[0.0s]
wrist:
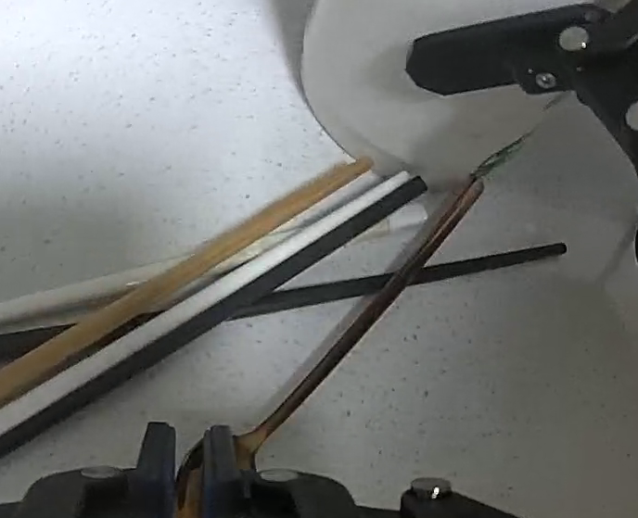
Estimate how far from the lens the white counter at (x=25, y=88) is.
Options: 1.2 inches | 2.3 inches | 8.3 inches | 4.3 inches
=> 8.3 inches
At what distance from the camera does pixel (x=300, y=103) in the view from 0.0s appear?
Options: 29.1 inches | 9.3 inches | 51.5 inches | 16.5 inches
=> 9.3 inches
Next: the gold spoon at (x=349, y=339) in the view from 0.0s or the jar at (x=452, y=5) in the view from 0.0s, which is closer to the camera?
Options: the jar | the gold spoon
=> the jar
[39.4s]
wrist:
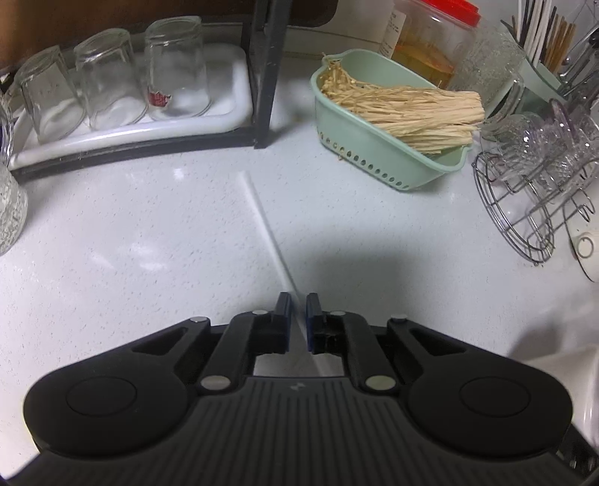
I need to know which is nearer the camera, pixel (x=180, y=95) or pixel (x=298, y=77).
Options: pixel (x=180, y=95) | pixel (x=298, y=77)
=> pixel (x=180, y=95)
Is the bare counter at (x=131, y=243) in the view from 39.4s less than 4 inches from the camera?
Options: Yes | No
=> No
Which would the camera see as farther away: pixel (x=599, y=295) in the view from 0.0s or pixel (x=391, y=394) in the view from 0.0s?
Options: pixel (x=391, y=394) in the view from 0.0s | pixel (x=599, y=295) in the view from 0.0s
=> pixel (x=599, y=295) in the view from 0.0s
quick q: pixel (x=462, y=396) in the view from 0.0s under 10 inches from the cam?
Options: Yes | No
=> Yes
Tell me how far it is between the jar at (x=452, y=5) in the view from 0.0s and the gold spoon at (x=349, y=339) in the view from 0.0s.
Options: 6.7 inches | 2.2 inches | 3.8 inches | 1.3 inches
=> 3.8 inches
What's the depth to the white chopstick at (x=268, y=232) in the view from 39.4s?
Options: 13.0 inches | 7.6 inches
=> 7.6 inches
